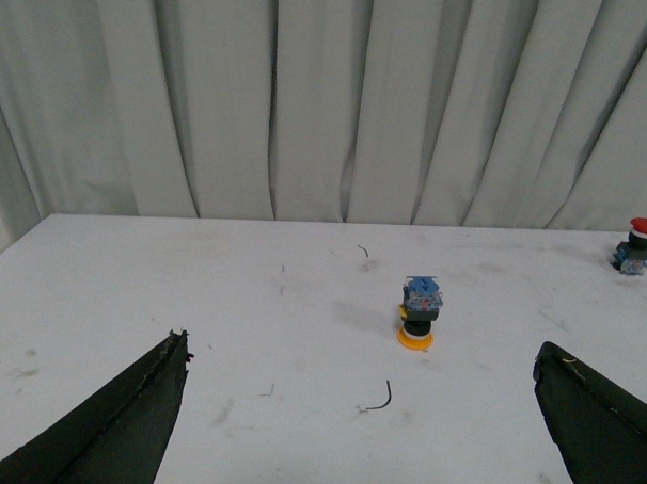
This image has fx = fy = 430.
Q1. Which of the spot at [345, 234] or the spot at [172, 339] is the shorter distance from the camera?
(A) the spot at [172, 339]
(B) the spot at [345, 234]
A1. (A)

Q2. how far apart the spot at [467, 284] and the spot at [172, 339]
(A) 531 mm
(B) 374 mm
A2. (A)

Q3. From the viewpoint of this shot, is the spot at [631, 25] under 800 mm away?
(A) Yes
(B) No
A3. (A)

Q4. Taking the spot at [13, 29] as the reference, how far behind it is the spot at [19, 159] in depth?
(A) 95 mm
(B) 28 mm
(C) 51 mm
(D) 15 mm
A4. (A)

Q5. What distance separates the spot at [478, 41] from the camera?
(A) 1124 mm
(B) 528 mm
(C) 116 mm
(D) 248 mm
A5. (B)

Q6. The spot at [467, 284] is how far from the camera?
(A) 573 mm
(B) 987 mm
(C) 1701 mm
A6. (A)

